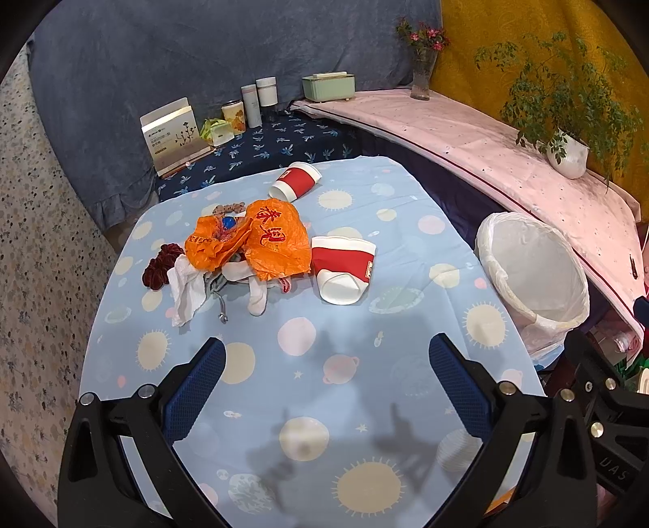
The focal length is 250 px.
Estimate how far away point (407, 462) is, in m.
0.178
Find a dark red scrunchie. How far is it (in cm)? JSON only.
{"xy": [160, 264], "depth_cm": 35.8}
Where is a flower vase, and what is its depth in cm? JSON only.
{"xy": [422, 73], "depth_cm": 86.1}
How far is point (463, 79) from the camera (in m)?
0.816
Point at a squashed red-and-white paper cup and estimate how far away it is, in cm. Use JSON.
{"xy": [343, 269], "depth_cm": 29.7}
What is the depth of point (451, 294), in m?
0.301
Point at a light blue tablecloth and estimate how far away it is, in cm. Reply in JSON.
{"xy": [365, 406], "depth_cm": 22.4}
